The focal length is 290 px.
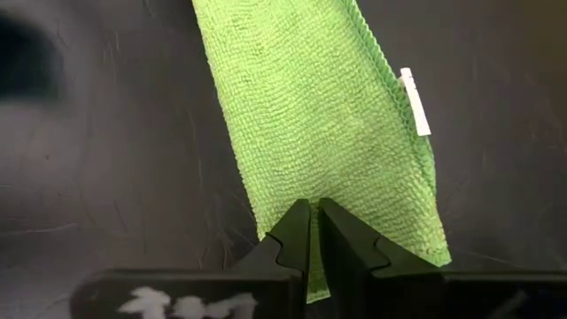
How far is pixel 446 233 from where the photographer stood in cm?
11.1

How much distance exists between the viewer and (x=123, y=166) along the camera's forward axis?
143 mm

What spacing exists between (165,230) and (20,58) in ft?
0.465

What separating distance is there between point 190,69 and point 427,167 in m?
0.119

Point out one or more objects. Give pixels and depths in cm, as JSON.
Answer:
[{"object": "white tag", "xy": [414, 100], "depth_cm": 10.8}]

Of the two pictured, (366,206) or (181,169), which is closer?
(366,206)

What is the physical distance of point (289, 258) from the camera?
0.199 ft

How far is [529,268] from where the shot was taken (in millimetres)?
104

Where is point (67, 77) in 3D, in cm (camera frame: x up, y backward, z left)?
(4.8, -15.9, 12.2)

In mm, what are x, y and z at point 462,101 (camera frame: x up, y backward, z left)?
(25, -118, -74)

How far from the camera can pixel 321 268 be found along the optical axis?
10.4 cm

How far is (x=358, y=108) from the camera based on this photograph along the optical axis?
11.2 cm

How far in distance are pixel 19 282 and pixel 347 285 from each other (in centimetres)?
17.0

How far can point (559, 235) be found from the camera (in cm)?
10.4

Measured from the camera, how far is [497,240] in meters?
0.107

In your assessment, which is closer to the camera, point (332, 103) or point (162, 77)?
point (332, 103)

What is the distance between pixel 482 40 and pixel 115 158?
18.0 cm
